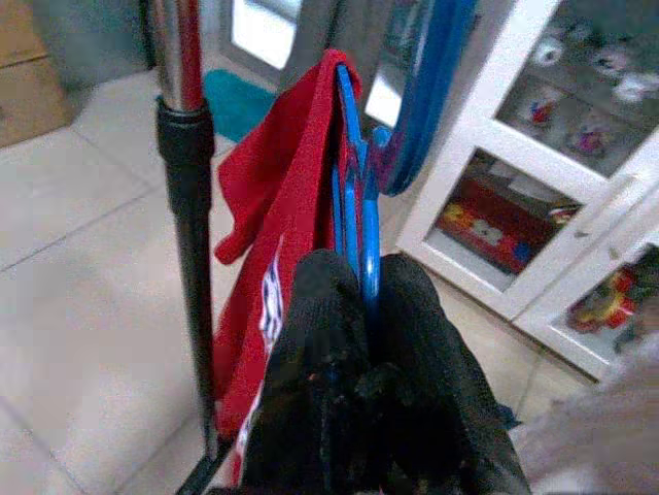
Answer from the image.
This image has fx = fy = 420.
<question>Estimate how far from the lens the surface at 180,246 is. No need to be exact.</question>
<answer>29 centimeters.</answer>
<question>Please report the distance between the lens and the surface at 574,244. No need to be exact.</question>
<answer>82 centimeters.</answer>
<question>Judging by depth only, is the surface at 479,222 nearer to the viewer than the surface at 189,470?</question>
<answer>No.</answer>
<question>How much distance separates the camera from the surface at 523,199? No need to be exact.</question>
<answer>89 centimeters.</answer>
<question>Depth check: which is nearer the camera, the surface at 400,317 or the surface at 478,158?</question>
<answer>The surface at 400,317.</answer>
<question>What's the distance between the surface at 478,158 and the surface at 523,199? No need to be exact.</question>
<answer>13 centimeters.</answer>
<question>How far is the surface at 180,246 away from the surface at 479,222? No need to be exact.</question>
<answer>95 centimeters.</answer>
